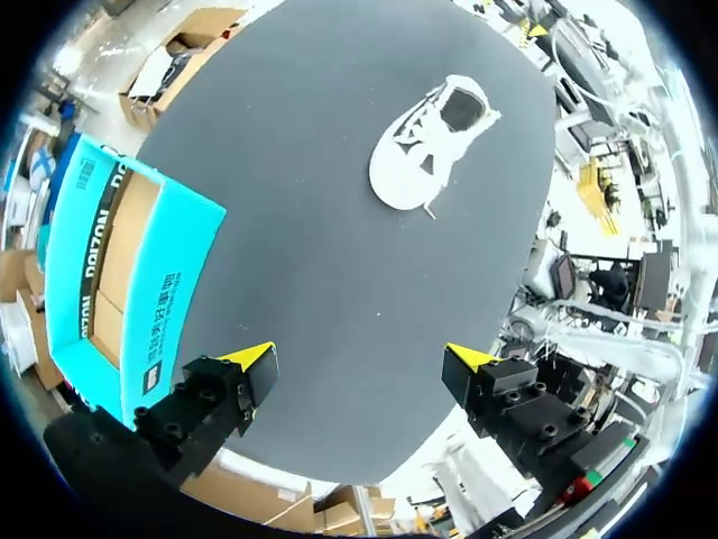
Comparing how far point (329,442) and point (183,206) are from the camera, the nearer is point (183,206).
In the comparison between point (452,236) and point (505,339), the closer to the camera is point (452,236).
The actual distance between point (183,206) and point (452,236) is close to 33.6 cm.
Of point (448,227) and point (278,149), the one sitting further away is point (448,227).
